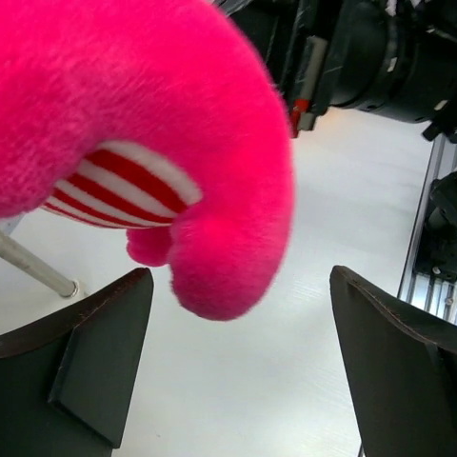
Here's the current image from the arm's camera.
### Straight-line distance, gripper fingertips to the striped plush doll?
87 mm

